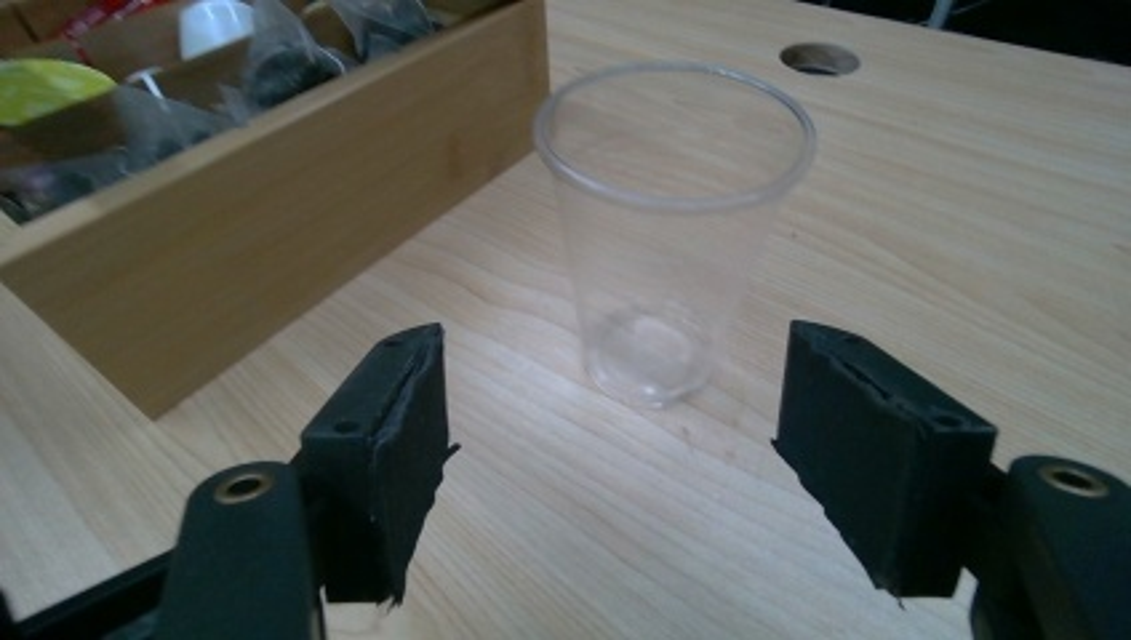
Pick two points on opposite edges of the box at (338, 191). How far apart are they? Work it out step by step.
Physical size ≈ 22.6 cm
Edge pixels: (62, 335), (547, 83)
Size in pixels = √((547 - 62)² + (335 - 83)²) = 547 px
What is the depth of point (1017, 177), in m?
0.28
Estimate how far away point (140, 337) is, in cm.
18.9
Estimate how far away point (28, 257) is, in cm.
15.5
